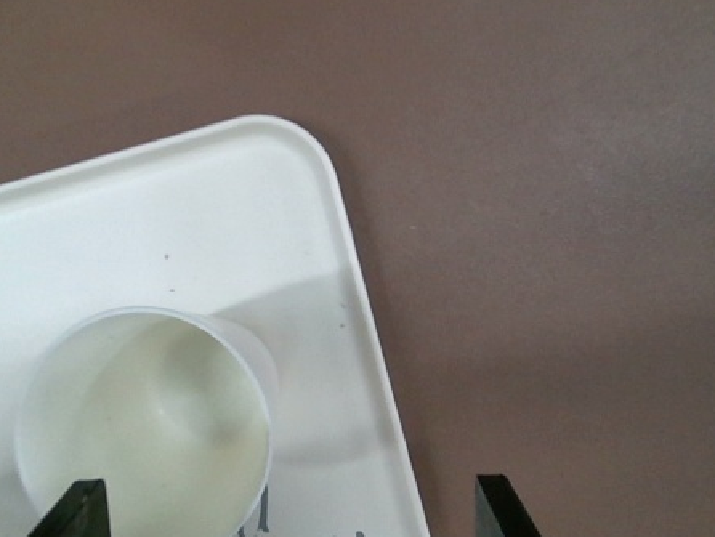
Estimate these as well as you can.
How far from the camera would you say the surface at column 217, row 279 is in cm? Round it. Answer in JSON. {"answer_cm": 26}
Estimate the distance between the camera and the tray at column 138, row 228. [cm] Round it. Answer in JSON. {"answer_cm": 26}
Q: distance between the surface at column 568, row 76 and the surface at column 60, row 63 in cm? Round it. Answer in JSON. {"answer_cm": 22}
